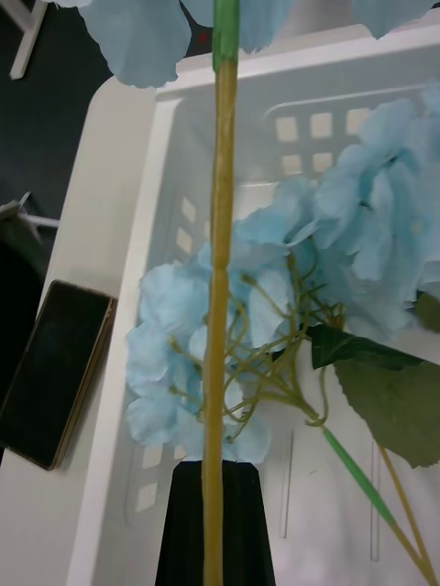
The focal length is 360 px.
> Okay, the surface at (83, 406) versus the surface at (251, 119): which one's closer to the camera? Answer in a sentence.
The surface at (251, 119) is closest.
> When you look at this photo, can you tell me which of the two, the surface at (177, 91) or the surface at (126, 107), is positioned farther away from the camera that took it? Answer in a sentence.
That would be the surface at (126, 107).
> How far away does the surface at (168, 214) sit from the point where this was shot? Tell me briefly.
Approximately 25 centimeters.
